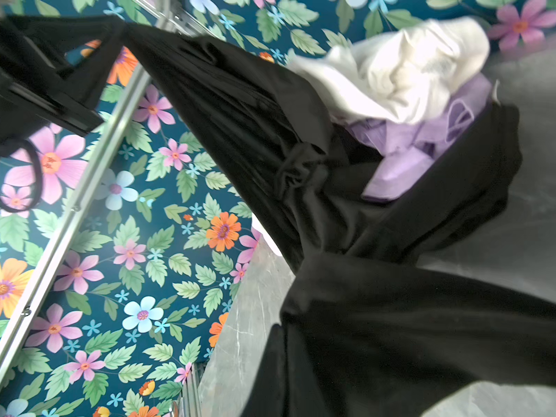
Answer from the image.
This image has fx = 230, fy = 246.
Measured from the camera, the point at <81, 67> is 196 mm away.
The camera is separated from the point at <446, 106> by 223 mm.
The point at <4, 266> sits 479 mm from the camera.
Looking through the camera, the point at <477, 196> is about 208 mm away.
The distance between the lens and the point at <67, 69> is 193 mm.
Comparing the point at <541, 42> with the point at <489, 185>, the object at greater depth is the point at <541, 42>.
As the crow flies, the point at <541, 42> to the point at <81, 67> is 465 mm.
